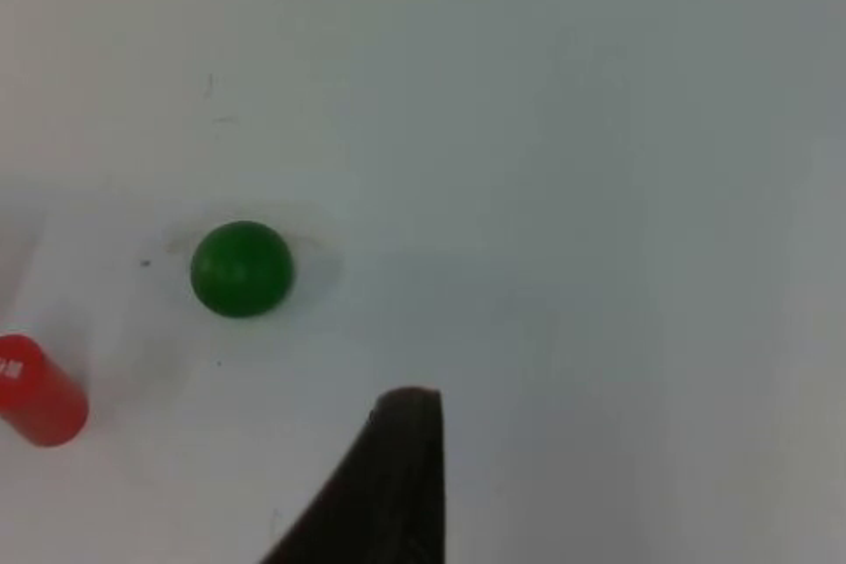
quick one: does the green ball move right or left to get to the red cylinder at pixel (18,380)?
left
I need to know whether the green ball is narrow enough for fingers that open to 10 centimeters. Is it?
yes
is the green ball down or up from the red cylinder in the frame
up
